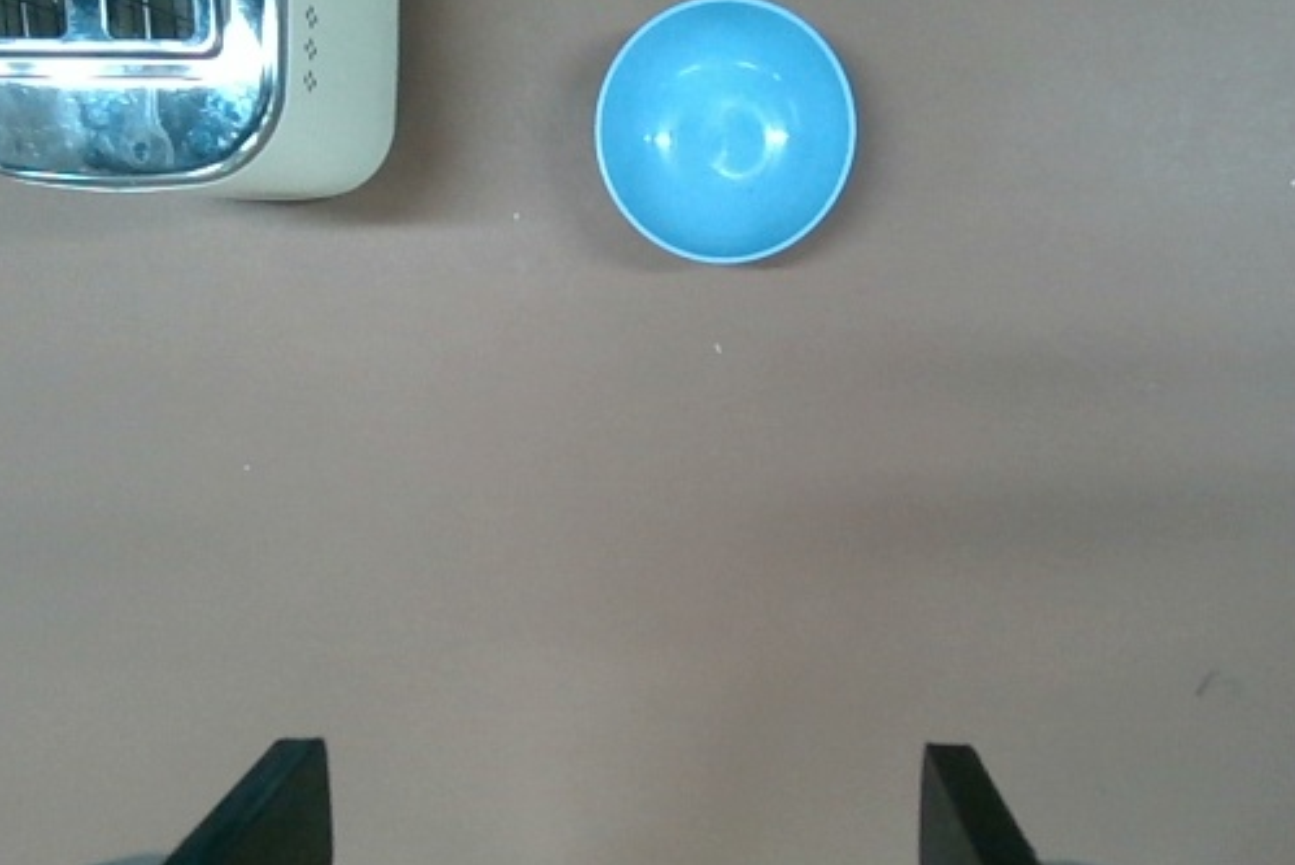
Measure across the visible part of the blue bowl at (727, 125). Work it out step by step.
True span ≈ 13.6 cm
Opposite edges: (598, 129), (855, 129)
Apparent span = 855 − 598 = 257 px
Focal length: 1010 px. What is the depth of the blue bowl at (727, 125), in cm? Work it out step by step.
Depth = focal length × true span / apparent span = 1010 × 13.6 / 257 = 53.4 cm
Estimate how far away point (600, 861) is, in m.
0.66
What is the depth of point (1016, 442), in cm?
60.4
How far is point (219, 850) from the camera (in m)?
0.12
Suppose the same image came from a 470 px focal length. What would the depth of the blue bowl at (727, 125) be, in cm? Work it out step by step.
Depth = focal length × true span / apparent span = 470 × 13.6 / 257 = 24.9 cm
